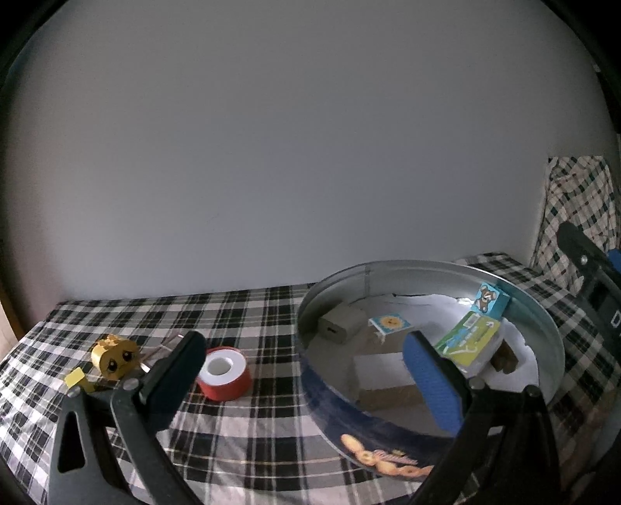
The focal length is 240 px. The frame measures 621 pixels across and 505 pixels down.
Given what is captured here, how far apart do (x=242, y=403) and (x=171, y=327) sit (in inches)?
7.19

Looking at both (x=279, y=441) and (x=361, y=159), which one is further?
(x=361, y=159)

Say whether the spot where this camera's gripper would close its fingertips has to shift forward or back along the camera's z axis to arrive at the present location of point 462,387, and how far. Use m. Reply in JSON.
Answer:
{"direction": "back", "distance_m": 0.071}

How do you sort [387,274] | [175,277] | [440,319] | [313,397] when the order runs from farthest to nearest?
1. [175,277]
2. [387,274]
3. [440,319]
4. [313,397]

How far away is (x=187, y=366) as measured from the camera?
0.081 meters

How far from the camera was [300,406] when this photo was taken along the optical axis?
18.4 cm

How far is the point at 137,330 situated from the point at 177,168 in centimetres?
26.4

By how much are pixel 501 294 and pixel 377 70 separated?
15.05 inches

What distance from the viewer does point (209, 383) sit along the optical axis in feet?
0.597

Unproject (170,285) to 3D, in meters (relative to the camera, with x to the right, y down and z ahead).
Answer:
(-0.246, 0.038, 0.390)

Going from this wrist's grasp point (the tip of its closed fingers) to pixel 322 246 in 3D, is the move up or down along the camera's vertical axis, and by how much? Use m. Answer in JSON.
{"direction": "up", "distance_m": 0.066}

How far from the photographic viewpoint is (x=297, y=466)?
0.127 meters

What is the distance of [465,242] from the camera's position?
1.406 feet

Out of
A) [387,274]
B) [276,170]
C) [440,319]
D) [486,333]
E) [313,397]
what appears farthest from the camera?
[276,170]

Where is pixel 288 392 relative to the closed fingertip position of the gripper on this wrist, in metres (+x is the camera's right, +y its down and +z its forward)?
(-0.014, 0.085, 0.069)

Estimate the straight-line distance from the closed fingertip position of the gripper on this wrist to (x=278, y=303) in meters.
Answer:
0.232

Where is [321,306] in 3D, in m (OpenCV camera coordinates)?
(0.021, 0.048, 0.267)

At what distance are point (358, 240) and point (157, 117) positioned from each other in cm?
41.0

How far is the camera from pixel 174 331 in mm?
295

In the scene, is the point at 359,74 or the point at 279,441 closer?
the point at 279,441

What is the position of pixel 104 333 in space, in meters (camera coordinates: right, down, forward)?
(-0.323, 0.111, 0.272)

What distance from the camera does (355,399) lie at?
161mm

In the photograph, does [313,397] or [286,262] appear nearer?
[313,397]

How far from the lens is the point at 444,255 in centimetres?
43.3

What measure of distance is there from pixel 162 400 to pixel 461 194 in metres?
0.524

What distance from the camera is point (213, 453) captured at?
0.134 m

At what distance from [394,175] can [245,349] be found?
34.9 centimetres
